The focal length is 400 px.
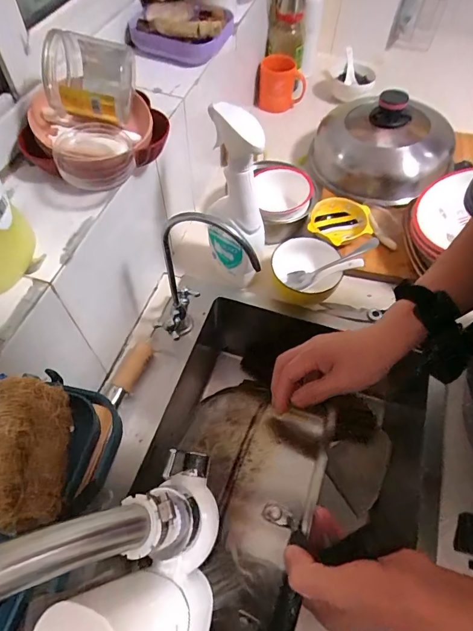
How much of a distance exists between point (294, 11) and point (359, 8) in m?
0.271

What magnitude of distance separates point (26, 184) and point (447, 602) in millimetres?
571

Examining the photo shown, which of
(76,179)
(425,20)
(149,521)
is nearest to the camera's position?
(149,521)

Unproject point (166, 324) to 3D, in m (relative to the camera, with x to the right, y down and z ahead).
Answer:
(-0.104, 0.014, 0.589)

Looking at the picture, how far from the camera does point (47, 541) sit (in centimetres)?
18.8

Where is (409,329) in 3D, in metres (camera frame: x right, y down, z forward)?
(0.169, 0.013, 0.386)

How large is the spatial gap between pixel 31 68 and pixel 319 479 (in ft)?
2.124

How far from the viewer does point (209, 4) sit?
2.365ft

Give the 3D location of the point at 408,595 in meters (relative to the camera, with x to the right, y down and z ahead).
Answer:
(0.116, 0.189, 0.267)

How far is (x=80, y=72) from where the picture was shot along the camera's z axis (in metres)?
0.513

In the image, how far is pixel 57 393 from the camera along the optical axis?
0.278 meters

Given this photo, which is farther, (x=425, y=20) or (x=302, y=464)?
(x=425, y=20)

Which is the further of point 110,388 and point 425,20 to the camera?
point 425,20

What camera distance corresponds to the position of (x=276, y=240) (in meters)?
0.741

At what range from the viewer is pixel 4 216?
36.2 cm

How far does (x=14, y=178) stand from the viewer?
48.2 cm

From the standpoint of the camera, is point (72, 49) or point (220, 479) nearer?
point (220, 479)

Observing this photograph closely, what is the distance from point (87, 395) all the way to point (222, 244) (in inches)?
14.97

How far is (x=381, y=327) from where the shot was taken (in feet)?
1.296

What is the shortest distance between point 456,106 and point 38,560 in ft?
5.028

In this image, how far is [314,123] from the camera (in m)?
1.074

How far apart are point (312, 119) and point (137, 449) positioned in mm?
950

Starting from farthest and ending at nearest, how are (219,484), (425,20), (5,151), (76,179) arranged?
(425,20), (5,151), (76,179), (219,484)
